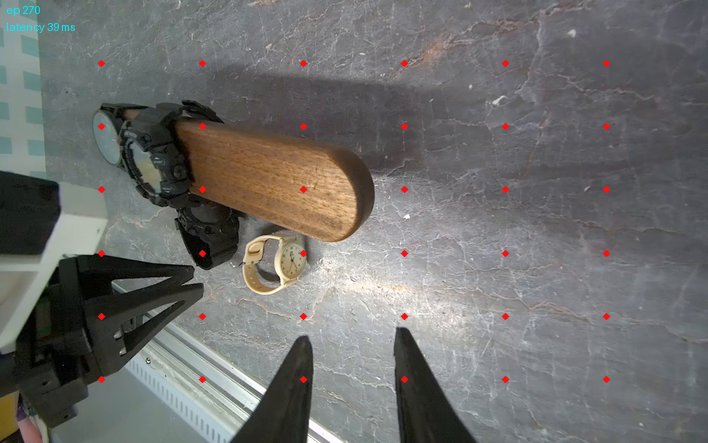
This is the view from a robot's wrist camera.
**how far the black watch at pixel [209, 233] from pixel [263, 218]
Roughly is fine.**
The 3D distance between the black watch at pixel [209, 233] and pixel [263, 218] comes to 11 centimetres.

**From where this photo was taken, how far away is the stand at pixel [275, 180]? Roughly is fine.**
The range from the camera to the stand at pixel [275, 180] is 14 centimetres.

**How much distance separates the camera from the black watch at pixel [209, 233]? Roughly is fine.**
The camera is separated from the black watch at pixel [209, 233] by 24 centimetres.

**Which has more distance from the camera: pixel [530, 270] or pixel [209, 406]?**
Ranking pixel [209, 406] and pixel [530, 270] by depth, the farther comes out as pixel [209, 406].

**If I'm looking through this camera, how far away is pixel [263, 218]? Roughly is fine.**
Measured from the camera, pixel [263, 218] is 16 centimetres away.

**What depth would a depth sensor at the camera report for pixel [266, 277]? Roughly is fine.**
Pixel [266, 277] lies at roughly 27 centimetres from the camera.

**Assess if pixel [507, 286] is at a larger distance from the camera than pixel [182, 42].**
no

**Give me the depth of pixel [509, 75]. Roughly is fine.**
The scene depth at pixel [509, 75] is 16 centimetres.

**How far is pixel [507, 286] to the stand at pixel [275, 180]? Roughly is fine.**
Measured point to point, pixel [507, 286] and the stand at pixel [275, 180] are 17 centimetres apart.

